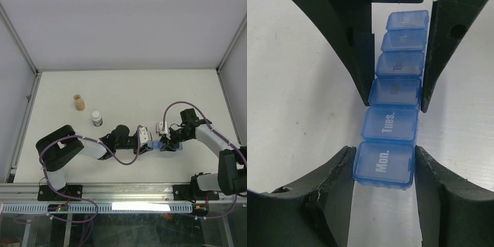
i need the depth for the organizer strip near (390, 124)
0.146 m
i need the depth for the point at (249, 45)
0.297 m
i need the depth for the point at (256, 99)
0.256 m
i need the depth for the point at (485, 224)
0.045 m
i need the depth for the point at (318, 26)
0.115 m
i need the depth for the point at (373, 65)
0.172 m
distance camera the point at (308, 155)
0.215 m
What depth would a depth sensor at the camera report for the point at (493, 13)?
0.250 m
